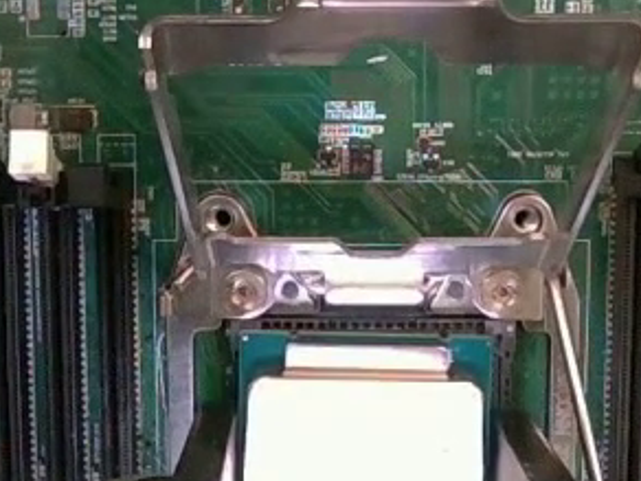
Operator: What depth would a depth sensor at the camera report for the point at [426, 277]?
A. 15 centimetres B. 28 centimetres
Robot: A.
Operator: Give me the range from the camera to the raised metal load plate at [398, 34].
A. 7 centimetres B. 10 centimetres
Robot: B.
Operator: how far between the point at [574, 31] and the raised metal load plate at [398, 34]
A. 1 centimetre B. 2 centimetres
Robot: B.
Operator: How far away from the viewer does the point at [574, 31] sit?
A. 3 centimetres B. 5 centimetres C. 10 centimetres D. 19 centimetres
Robot: C.
Operator: Who's farther from the camera here, the point at [448, 16] or the point at [451, 462]?
A. the point at [448, 16] B. the point at [451, 462]
Robot: B.
